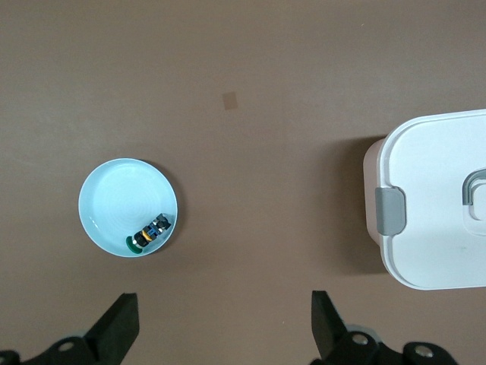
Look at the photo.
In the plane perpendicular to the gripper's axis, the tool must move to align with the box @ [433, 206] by ten inches to the right and one inch up.
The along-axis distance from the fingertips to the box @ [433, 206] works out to nine inches.
